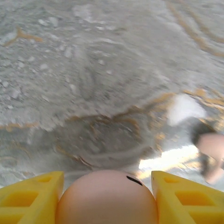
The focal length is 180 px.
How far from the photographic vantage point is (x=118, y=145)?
11.1 cm

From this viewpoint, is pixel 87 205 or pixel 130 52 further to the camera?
pixel 130 52

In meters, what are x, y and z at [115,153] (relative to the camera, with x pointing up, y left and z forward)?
(-0.026, -0.002, 0.112)

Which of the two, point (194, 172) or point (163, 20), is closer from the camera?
point (163, 20)

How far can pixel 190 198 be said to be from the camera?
6.9cm

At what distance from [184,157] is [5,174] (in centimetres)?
11.4

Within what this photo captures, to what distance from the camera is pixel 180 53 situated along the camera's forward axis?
98 millimetres

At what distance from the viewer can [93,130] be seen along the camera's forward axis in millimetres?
109

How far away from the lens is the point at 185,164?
4.52 inches

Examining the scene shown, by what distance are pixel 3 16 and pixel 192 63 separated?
0.337 feet

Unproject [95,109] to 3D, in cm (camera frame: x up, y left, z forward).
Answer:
(0.1, 0.9, 10.5)

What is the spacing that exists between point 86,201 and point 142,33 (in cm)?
8.4

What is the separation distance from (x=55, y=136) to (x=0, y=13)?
0.237ft

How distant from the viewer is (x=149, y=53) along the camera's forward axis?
0.098 metres

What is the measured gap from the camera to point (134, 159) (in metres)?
0.114

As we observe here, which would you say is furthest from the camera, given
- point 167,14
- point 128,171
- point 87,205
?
point 128,171

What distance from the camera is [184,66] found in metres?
0.100

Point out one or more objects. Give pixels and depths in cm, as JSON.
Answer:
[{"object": "pink case", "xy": [106, 201], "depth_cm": 7.1}]
